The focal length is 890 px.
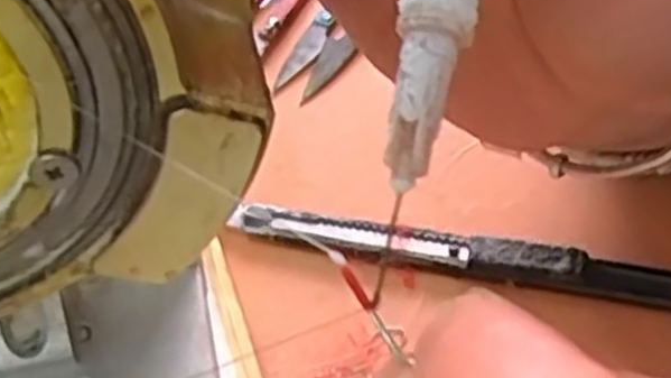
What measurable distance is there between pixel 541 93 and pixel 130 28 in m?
0.099

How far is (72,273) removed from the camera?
0.138 m

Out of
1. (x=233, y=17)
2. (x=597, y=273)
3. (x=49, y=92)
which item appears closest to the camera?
(x=49, y=92)

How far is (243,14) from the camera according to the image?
13.3 centimetres

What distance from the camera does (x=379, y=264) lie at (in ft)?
0.847

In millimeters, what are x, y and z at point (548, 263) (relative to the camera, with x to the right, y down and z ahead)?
(58, 20, 250)

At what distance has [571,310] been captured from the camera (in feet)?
0.823

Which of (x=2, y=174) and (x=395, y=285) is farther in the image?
(x=395, y=285)

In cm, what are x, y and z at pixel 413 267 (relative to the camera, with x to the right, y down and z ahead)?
(2.2, 2.2, 25.9)

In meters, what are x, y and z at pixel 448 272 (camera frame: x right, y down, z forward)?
(0.032, 0.023, 0.258)

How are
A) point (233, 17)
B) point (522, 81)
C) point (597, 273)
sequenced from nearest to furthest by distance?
point (233, 17) → point (522, 81) → point (597, 273)

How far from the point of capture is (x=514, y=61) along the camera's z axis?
0.575 feet

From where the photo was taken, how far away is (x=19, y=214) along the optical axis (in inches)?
4.95

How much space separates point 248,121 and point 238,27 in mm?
20

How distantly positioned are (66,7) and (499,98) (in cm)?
10.5

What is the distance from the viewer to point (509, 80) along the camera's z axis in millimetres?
180

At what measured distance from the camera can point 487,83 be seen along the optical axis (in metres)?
0.182

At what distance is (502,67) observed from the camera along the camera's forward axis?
17.7cm

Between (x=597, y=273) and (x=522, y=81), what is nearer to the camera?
(x=522, y=81)

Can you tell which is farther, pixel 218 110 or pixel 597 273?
pixel 597 273

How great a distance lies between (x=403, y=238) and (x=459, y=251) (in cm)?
1.6

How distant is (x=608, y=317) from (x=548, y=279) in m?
0.019
